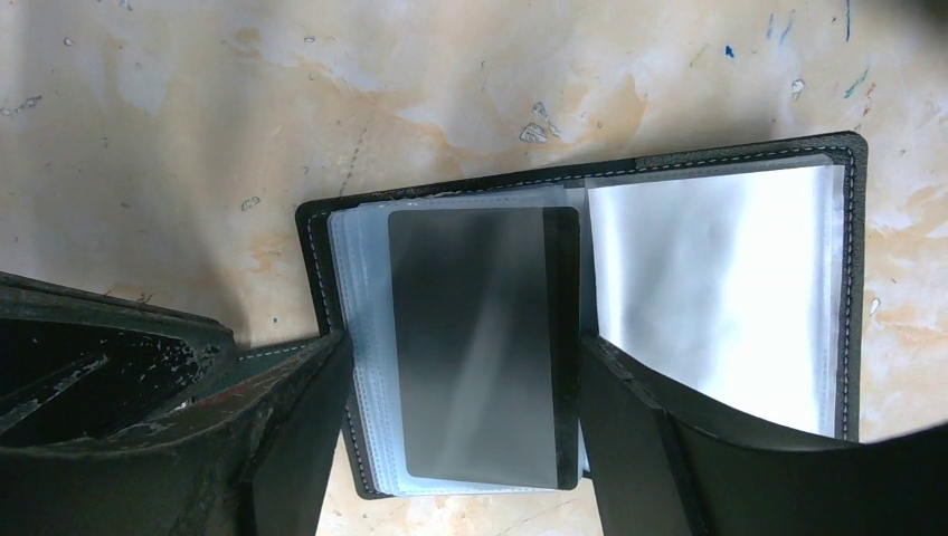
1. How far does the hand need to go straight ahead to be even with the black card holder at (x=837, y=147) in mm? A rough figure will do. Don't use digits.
forty-two millimetres
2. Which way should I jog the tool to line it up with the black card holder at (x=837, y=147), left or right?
right
